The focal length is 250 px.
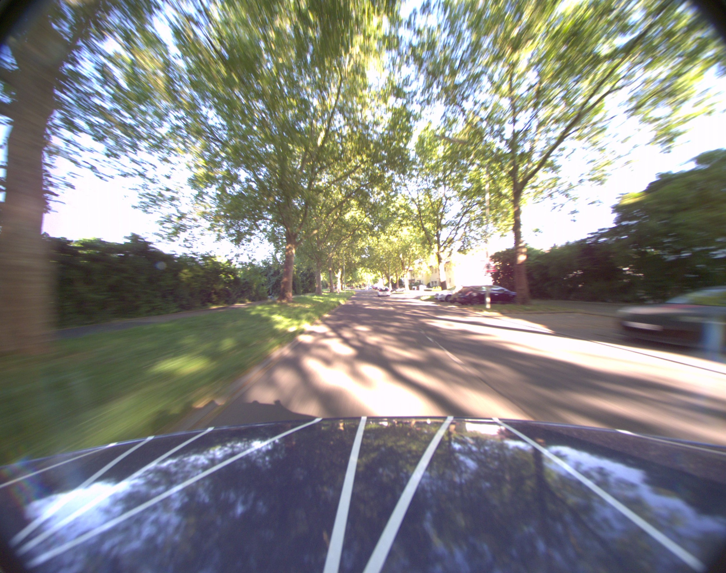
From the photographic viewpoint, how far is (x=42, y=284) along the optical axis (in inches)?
189

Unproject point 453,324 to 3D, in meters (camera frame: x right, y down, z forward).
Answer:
(3.61, 1.42, 10.29)

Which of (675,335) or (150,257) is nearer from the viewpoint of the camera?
(675,335)

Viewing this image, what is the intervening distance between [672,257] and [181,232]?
92.6 ft

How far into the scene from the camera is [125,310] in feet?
41.5

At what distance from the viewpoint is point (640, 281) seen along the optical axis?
43.2ft

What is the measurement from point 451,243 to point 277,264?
27374mm

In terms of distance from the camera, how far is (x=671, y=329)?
529 cm

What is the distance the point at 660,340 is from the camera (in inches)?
223

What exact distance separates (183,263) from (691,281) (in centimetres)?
2822

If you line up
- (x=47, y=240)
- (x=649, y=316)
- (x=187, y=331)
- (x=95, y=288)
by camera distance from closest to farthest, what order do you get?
(x=47, y=240), (x=649, y=316), (x=187, y=331), (x=95, y=288)

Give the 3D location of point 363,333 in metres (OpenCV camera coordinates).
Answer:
(-0.02, 1.51, 8.72)

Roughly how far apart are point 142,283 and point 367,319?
1189 cm

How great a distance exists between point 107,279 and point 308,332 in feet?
39.4

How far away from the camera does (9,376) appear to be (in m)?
4.13

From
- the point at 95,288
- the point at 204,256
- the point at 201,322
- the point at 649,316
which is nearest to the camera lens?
the point at 649,316

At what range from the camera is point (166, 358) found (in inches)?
216

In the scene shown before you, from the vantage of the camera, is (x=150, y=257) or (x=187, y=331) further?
(x=150, y=257)

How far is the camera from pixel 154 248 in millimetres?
15067

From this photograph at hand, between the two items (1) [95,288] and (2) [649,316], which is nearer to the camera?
(2) [649,316]

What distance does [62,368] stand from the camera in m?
4.73

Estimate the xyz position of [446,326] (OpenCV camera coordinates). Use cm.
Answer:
(314, 143, 974)

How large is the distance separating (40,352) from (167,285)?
11.8 m
